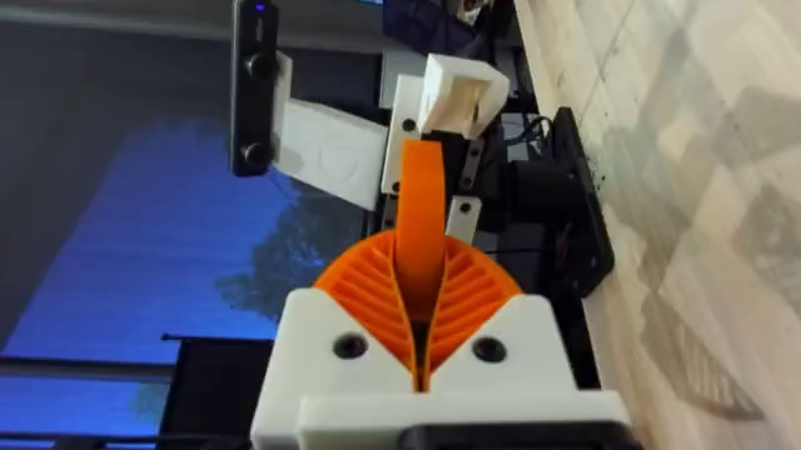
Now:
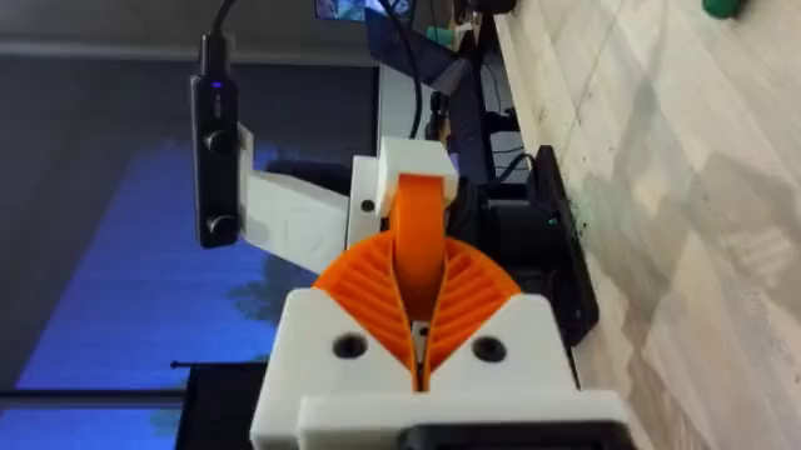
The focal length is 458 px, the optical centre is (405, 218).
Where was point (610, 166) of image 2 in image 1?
[634, 117]
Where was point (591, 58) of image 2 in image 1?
[618, 15]
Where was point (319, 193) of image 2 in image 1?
[355, 120]
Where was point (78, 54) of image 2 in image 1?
[78, 23]
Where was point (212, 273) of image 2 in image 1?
[206, 249]
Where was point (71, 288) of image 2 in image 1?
[63, 257]
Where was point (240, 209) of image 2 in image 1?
[273, 138]
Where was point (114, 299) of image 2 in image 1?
[106, 270]
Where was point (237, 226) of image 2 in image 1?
[268, 157]
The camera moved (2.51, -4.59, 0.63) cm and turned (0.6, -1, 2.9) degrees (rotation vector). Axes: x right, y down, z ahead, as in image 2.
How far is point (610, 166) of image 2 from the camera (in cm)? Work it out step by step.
In image 1: (634, 117)
Lens distortion: small
With the camera's turn undone = (634, 117) rotated by (-0.6, 1, -2.9) degrees = (638, 109)
Shift in y = 109 - 166 = -57 px
Pixels from centre = 109 - 218 = -109 px
Depth = (focal length * move down - pixels from centre * move ahead) / shift = (458 * (-4.59) - (-109) * 0.63) / (-57) = (-2102.22 - (-68.67)) / (-57) = -2033.55 / (-57) = 35.7 cm
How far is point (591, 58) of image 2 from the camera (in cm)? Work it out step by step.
In image 1: (618, 15)
Lens distortion: small
With the camera's turn undone = (618, 15) rotated by (-0.6, 1, -2.9) degrees = (616, 8)
Shift in y = 8 - 58 = -50 px
Pixels from centre = 8 - 218 = -210 px
Depth = (focal length * move down - pixels from centre * move ahead) / shift = (458 * (-4.59) - (-210) * 0.63) / (-50) = (-2102.22 - (-132.3)) / (-50) = -1969.92 / (-50) = 39.4 cm
